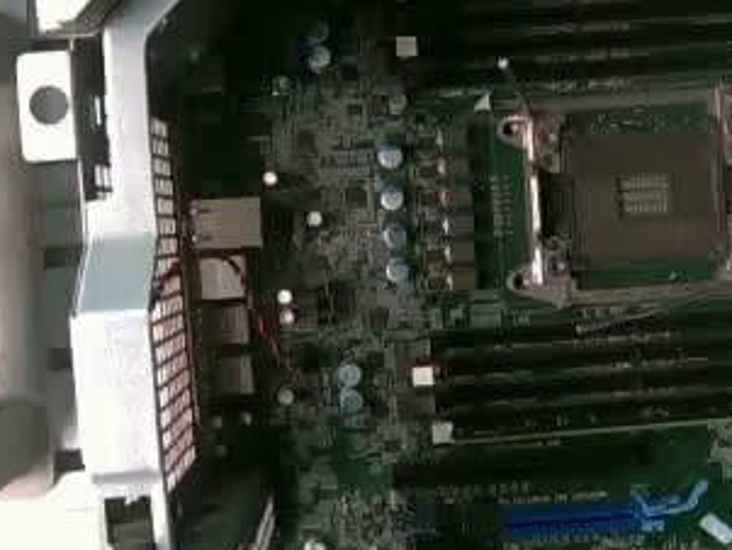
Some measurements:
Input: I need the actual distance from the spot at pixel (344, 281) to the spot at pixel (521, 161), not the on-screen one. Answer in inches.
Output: approximately 3.1 in
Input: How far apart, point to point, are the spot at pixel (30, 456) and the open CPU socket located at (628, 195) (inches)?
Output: approximately 9.6 in
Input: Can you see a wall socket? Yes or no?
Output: no
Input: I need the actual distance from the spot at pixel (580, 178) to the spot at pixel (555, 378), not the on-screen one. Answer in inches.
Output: approximately 2.9 in
